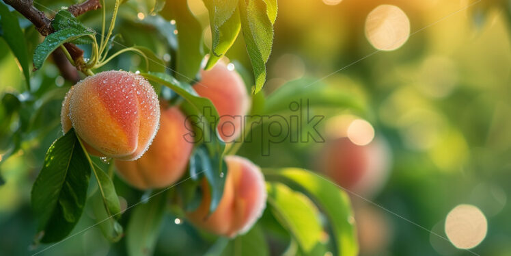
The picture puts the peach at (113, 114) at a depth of 57 centimeters.
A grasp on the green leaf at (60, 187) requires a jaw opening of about 4 centimeters.
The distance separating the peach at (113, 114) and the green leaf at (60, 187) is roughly 7 centimeters.
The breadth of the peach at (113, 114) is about 7 centimeters.
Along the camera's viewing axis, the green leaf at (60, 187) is 59 centimeters out.
